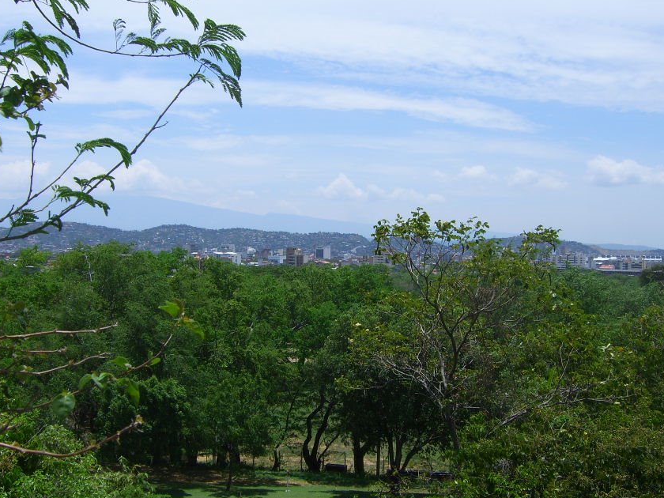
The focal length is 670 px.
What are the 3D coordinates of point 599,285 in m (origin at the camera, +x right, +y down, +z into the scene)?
(12.61, 1.73, 31.39)

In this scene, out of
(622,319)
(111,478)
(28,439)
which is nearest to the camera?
(28,439)

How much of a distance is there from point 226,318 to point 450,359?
1351cm

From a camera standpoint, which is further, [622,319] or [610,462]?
[622,319]

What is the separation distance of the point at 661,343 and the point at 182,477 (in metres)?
18.5

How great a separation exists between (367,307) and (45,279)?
17047mm

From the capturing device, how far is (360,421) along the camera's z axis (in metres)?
22.0

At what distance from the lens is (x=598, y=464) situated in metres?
7.45

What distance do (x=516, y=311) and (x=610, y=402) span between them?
15.2 feet

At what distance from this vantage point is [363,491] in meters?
22.3

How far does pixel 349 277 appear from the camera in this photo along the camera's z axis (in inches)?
1255

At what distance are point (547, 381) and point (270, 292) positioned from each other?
1767cm

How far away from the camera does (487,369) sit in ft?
41.8

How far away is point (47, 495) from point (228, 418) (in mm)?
13726

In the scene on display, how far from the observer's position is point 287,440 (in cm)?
3113

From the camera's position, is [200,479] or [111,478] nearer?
[111,478]

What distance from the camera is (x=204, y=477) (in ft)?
82.6

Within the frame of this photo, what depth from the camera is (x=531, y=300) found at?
14.8m

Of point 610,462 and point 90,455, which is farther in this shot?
point 90,455

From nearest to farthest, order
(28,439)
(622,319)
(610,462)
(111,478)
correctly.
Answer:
(610,462) < (28,439) < (111,478) < (622,319)

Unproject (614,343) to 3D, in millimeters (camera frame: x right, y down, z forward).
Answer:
(7445, 2490, 17550)

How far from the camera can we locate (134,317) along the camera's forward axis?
23876 mm

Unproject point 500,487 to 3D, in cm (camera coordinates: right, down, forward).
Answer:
(197, 279, 778)
